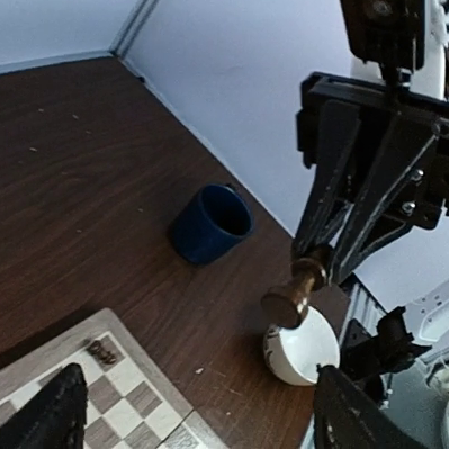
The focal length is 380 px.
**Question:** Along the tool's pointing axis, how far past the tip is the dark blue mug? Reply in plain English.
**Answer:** It's 35.2 cm.

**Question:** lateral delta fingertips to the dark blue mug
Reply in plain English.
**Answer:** Something like 0.6 cm to the right.

